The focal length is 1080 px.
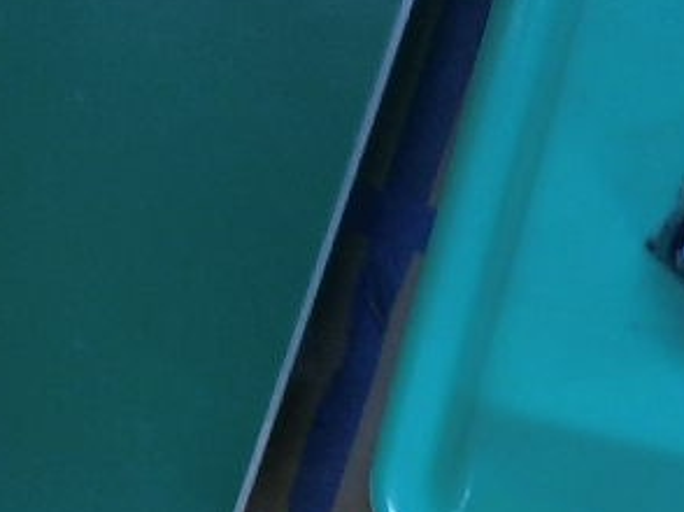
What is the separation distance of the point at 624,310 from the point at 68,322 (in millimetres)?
125

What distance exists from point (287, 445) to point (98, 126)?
0.10 m

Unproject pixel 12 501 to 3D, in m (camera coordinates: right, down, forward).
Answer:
(-0.049, 0.036, 0.159)

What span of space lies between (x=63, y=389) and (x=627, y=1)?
0.14 meters

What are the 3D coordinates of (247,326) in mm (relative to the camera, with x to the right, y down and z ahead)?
(-14, 10, 157)

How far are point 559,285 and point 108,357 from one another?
0.356ft

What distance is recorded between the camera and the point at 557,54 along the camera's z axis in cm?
22.0

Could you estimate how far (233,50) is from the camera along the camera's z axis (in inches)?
6.06

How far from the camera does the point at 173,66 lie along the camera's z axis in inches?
6.06

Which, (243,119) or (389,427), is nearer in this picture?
(243,119)

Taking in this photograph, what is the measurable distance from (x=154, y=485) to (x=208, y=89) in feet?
0.19

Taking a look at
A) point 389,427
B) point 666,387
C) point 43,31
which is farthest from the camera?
point 666,387

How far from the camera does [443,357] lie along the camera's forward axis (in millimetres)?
209

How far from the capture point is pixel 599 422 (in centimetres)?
23.3

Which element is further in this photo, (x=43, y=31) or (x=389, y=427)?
(x=389, y=427)

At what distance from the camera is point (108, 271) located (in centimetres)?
15.6

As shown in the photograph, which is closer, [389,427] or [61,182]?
[61,182]

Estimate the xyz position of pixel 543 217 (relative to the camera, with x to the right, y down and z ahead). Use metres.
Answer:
(0.042, -0.008, 0.228)

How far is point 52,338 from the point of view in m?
0.16

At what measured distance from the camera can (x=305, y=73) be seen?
6.08 inches

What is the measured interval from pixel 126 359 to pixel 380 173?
87 millimetres

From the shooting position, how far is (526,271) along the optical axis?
0.23m

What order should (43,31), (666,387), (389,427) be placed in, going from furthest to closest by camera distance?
(666,387) > (389,427) > (43,31)
